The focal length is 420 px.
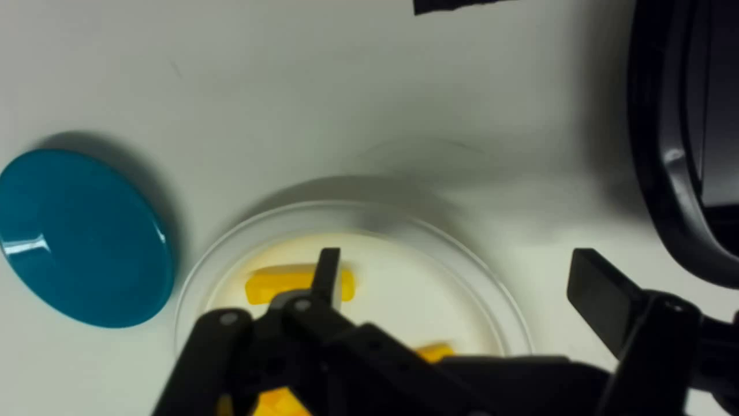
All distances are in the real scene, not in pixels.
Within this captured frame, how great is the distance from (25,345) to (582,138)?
0.321 meters

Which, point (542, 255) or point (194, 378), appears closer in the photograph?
point (194, 378)

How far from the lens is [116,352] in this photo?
0.798ft

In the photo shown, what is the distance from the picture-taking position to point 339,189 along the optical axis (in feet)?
0.627

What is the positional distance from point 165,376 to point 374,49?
0.699 feet

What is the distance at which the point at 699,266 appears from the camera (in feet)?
0.496

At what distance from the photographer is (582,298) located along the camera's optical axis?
149 millimetres

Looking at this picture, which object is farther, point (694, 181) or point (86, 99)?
point (86, 99)

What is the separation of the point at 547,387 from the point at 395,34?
13.4 centimetres

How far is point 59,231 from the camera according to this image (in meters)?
0.216

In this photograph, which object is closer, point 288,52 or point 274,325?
point 274,325

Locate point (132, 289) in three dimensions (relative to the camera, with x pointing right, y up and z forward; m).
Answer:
(-0.124, -0.041, 0.220)

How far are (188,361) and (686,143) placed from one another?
0.161 metres

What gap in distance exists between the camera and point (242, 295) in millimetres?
217

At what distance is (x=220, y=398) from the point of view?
0.276 feet

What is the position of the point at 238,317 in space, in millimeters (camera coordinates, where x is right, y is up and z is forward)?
(-34, -28, 108)

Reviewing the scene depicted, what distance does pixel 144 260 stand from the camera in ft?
0.699

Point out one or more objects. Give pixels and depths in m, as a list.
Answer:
- dish [86,236]: 0.215 m
- baking tray [658,133]: 0.136 m
